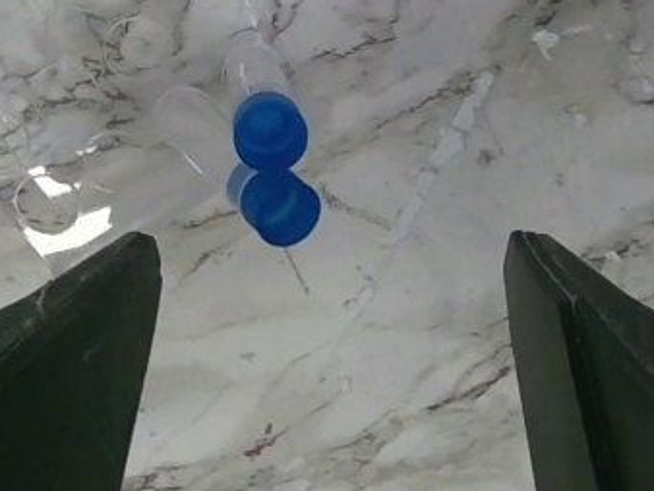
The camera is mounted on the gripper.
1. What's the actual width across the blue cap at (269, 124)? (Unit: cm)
1.3 centimetres
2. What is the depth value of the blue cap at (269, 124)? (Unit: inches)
It's about 5.8 inches away.
